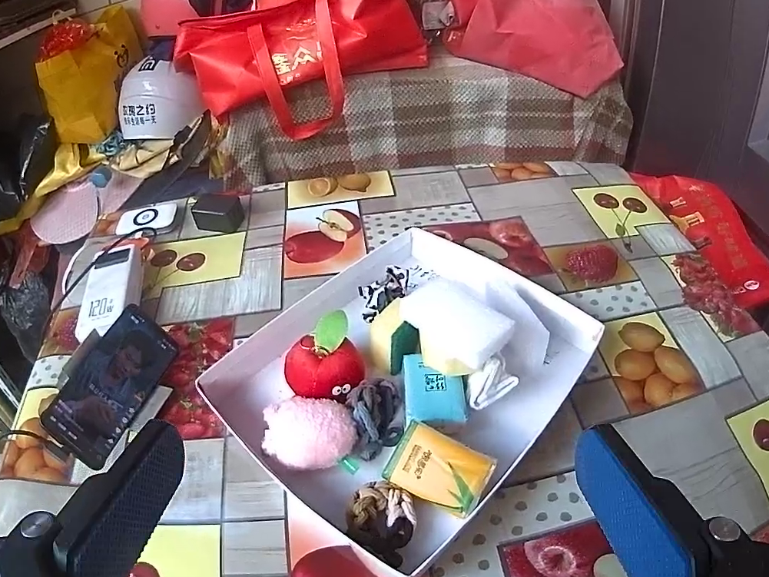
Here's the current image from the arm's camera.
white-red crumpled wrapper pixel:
No white-red crumpled wrapper visible
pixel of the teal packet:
<434, 389>
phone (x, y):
<108, 385>
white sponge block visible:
True
